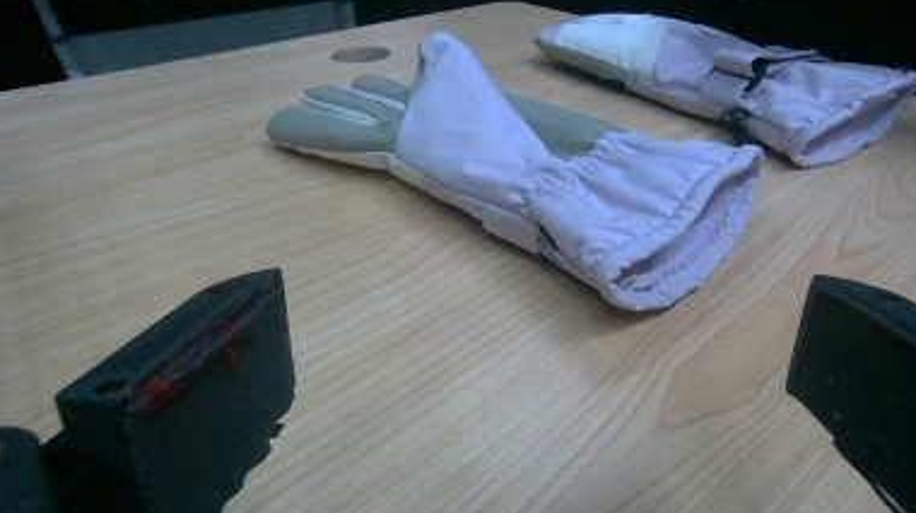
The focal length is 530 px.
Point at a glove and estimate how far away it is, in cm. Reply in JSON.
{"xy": [815, 107], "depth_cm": 28.2}
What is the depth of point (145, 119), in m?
0.332
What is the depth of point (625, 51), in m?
0.347
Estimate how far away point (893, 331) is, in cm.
6.9
